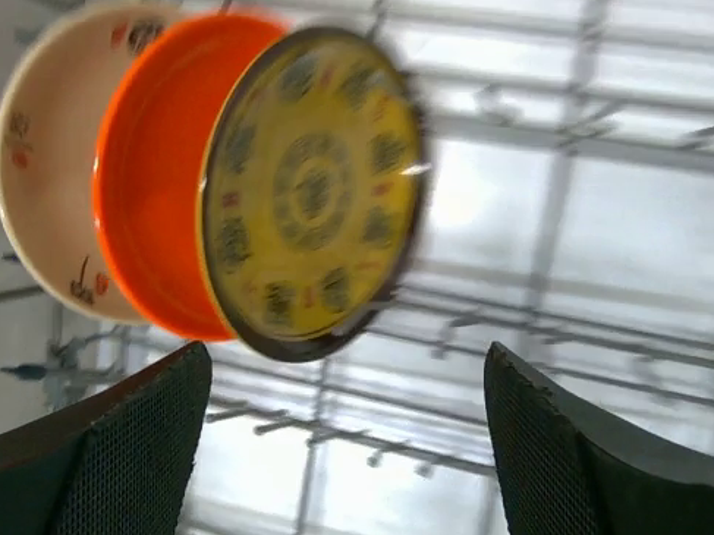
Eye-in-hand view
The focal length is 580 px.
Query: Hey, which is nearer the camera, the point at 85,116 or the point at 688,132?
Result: The point at 85,116
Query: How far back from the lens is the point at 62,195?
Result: 25.5 centimeters
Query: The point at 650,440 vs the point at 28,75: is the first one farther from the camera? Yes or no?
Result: No
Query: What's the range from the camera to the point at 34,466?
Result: 7.2 centimeters
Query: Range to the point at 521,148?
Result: 32.3 centimeters
